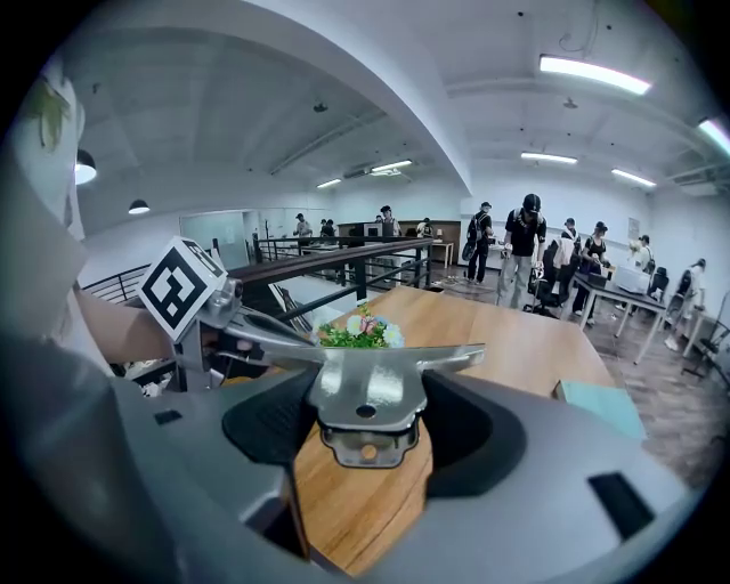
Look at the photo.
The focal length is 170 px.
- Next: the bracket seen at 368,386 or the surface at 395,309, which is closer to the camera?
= bracket seen at 368,386
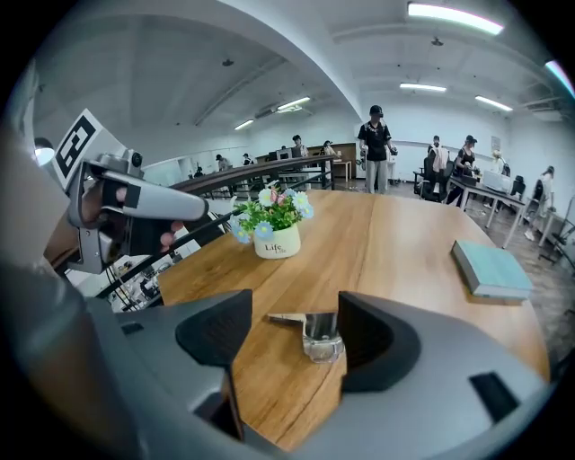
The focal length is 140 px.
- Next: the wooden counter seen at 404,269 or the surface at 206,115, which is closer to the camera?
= wooden counter seen at 404,269
